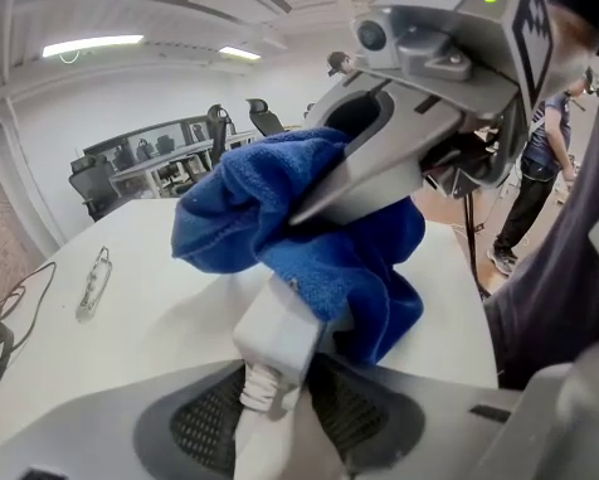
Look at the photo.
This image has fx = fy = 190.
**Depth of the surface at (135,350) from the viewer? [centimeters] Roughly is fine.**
About 10 centimeters.

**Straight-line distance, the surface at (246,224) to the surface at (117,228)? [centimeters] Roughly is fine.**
That's roughly 41 centimeters.

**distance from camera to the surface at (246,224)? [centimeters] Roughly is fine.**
Around 11 centimeters.

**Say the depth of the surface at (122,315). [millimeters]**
Around 131 millimeters.

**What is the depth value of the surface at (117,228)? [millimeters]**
310 millimeters or so.

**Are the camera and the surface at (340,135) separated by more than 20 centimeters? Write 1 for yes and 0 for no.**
0

